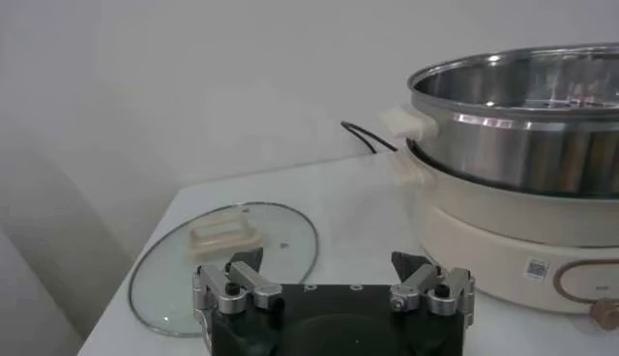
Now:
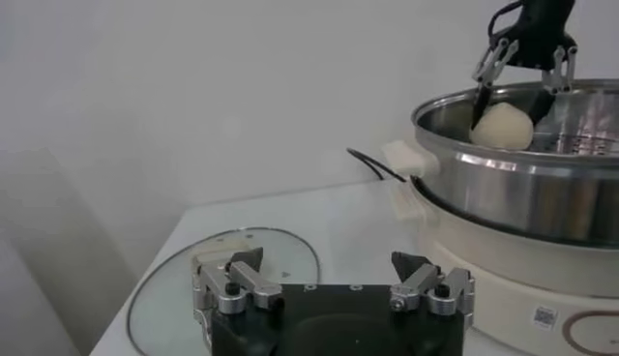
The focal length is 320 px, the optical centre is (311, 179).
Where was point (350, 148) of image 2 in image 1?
[344, 121]
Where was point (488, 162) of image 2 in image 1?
[485, 120]
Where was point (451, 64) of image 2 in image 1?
[443, 35]
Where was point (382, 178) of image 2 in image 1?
[375, 151]
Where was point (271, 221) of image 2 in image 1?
[267, 196]
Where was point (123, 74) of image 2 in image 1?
[109, 49]
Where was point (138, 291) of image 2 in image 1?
[138, 267]
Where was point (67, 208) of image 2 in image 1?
[57, 190]
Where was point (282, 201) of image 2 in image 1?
[277, 177]
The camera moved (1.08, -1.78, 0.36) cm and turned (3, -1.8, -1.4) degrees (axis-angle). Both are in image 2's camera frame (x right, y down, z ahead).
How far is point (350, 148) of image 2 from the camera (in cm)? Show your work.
In image 1: (344, 121)
Lens distortion: small
Corrected for the turn = (344, 121) rotated by (-3, 1.8, 1.4) degrees = (355, 139)
Disparity in y = 139 - 148 = -9 px, too small to triangulate
Estimated depth ≈ 70.0 cm
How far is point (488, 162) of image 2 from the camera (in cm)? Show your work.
In image 1: (485, 120)
Lens distortion: small
Corrected for the turn = (485, 120) rotated by (-3, 1.8, 1.4) degrees = (498, 141)
Disparity in y = 141 - 162 = -21 px
Pixels from centre = 141 - 179 = -38 px
Depth = (focal length · move down - pixels from centre · move ahead) / disparity = (320 · (-1.78) - (-38) · 0.36) / (-21) = (-569.6 - (-13.68)) / (-21) = -555.92 / (-21) = 26.5 cm
